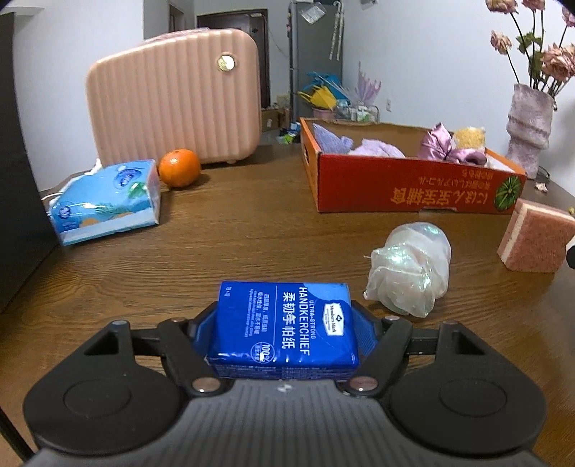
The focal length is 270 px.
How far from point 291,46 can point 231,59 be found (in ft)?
9.07

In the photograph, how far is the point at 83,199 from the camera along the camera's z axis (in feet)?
0.81

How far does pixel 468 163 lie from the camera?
30.2cm

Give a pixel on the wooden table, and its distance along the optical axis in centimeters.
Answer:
(252,244), 26.0 centimeters

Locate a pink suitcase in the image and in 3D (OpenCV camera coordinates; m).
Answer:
[173, 97], at (-0.180, -0.228, 0.357)

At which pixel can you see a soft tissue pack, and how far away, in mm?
[104,201], 251 mm

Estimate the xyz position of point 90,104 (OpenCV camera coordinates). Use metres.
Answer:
(-0.338, -0.235, 0.326)

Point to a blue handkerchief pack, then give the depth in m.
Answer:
(284, 323), 0.127 m

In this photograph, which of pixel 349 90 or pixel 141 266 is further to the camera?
pixel 349 90

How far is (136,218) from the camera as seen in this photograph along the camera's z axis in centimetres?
27.4

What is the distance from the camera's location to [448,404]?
0.147 feet

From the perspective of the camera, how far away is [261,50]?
12.205 ft

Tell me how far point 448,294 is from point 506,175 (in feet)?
0.74

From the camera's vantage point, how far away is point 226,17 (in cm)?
327.3

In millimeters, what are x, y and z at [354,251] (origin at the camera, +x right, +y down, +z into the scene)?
(64, 10, 248)

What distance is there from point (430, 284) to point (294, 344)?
0.10 m

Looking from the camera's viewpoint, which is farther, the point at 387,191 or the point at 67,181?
the point at 67,181

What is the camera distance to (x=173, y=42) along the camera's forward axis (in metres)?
0.30

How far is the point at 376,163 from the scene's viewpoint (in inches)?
10.49

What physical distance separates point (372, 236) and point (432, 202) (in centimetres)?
10.7

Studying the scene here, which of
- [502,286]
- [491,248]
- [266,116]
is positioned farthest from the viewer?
[266,116]

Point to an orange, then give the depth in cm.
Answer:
(179, 168), 35.3 cm
